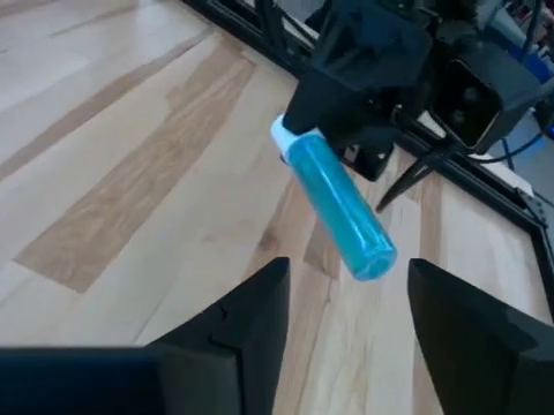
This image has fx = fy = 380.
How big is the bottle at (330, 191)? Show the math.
Actual size ≈ 7.7 cm
Endpoints: (298, 136), (381, 275)
Size in pixels = sqrt((381 - 298)^2 + (275 - 136)^2) = 162 px
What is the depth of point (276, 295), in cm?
8.2
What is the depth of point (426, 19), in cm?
19.2
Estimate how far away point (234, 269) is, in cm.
30.5
